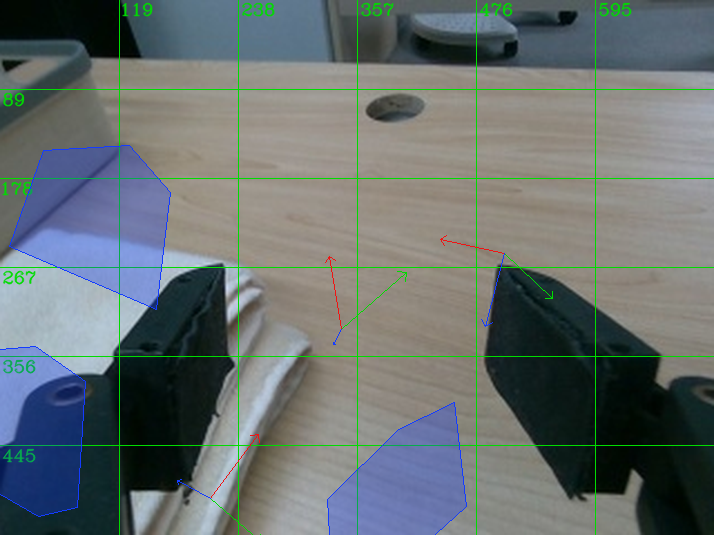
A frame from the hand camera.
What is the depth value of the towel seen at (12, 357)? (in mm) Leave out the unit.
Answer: 192
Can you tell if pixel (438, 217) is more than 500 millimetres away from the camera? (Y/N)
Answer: N
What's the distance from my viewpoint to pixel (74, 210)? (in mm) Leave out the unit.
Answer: 355
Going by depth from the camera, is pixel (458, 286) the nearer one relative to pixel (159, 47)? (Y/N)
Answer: Y
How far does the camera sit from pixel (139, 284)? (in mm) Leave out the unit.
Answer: 217
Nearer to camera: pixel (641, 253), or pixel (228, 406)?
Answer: pixel (228, 406)
